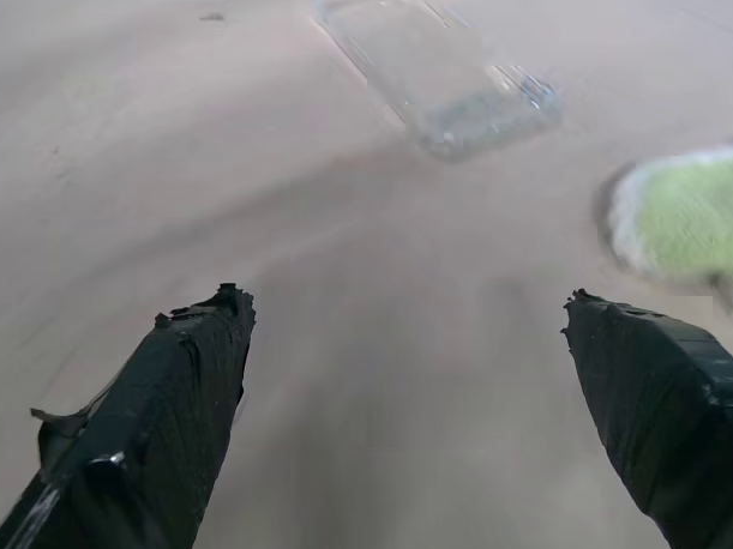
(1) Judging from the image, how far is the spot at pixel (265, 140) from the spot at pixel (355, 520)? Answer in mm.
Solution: 134mm
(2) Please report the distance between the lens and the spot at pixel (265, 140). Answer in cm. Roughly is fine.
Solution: 18cm
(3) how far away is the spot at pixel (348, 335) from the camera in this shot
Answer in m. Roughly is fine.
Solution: 0.12m
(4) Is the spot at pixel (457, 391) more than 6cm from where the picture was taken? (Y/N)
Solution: Y
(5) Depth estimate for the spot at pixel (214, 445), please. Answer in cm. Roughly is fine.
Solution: 8cm
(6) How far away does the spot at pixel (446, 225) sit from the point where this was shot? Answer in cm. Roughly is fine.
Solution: 15cm
